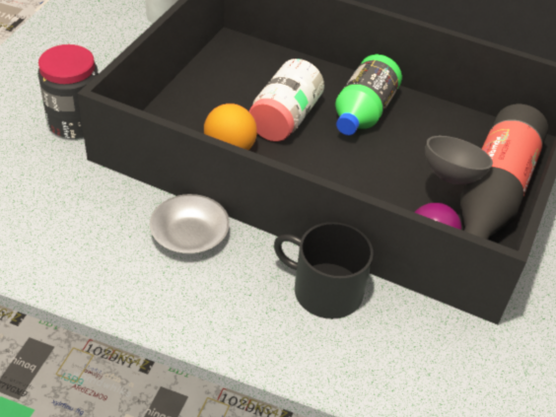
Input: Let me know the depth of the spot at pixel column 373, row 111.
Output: The camera is separated from the spot at pixel column 373, row 111 by 1173 millimeters.
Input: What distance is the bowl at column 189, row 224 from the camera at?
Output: Measured from the camera, the bowl at column 189, row 224 is 1059 millimeters away.
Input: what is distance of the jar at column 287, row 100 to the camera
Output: The jar at column 287, row 100 lies at roughly 1142 millimeters from the camera.
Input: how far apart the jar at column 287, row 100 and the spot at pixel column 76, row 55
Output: Measured in 3D, the distance from the jar at column 287, row 100 to the spot at pixel column 76, row 55 is 302 millimeters.
